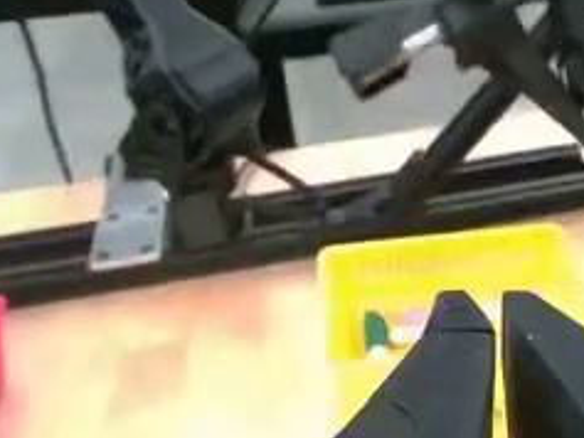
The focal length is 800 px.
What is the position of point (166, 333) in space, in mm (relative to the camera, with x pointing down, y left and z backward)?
(75, 81, -551)

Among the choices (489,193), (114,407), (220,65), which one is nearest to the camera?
(114,407)

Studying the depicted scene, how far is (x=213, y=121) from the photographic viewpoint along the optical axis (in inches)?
21.62

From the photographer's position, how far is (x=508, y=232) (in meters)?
0.494

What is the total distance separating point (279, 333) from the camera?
53.2 centimetres

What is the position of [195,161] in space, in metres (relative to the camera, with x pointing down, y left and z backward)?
(-0.041, 0.065, -0.571)

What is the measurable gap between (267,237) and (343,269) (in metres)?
0.109

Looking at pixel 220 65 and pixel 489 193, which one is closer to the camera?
pixel 220 65

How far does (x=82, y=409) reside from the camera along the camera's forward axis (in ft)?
1.646

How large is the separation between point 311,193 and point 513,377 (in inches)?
21.34

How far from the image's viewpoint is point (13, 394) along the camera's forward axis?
52.3cm

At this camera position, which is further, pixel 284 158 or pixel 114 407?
pixel 284 158

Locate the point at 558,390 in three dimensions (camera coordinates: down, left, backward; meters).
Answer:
(0.016, -0.025, -0.073)

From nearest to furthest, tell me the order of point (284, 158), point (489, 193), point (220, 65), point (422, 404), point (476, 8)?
point (422, 404) → point (476, 8) → point (220, 65) → point (489, 193) → point (284, 158)

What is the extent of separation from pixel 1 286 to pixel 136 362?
0.134 meters

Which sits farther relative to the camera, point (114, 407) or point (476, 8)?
point (114, 407)

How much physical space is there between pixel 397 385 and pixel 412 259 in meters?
0.433

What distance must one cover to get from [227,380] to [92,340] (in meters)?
0.108

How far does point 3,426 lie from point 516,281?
32.1cm

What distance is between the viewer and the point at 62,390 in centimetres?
52.0

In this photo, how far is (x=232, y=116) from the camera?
56.0 cm

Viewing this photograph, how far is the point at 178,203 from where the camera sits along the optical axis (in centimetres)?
59.2

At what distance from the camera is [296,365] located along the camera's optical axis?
504 mm
